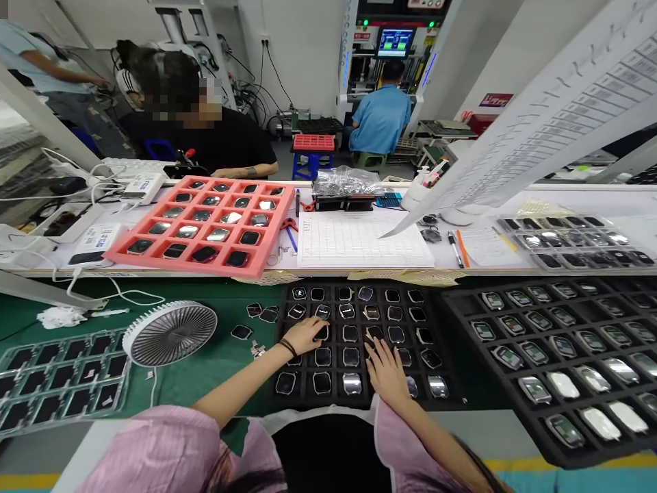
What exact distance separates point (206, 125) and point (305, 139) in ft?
4.49

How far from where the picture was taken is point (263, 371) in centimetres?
36.6

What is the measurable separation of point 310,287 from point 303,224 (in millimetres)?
264

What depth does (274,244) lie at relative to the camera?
1.626ft

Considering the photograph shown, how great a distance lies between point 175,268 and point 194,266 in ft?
0.14

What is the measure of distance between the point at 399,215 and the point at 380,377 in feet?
1.67

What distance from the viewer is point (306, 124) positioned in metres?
2.18

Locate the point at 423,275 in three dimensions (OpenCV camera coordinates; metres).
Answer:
(0.220, 0.089, 0.515)

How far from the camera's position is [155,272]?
0.44 m

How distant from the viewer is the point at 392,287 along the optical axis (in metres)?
0.68

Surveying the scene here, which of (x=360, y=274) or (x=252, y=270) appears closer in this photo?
(x=252, y=270)

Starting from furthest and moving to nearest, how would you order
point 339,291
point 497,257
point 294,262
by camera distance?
1. point 339,291
2. point 497,257
3. point 294,262

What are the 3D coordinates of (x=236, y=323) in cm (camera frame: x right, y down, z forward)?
(-26.4, 29.2, 60.6)

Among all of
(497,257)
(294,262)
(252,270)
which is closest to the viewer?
(252,270)

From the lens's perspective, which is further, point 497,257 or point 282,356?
point 497,257

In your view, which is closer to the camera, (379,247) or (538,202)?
(379,247)

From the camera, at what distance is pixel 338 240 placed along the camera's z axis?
0.52m

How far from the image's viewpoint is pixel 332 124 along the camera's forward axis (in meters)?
2.17

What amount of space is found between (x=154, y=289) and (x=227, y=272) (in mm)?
470

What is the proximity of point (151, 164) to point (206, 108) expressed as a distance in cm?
73.7

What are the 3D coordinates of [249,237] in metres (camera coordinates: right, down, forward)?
(-0.174, -0.026, 0.474)

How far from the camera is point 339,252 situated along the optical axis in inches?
19.36

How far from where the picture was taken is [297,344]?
453 millimetres
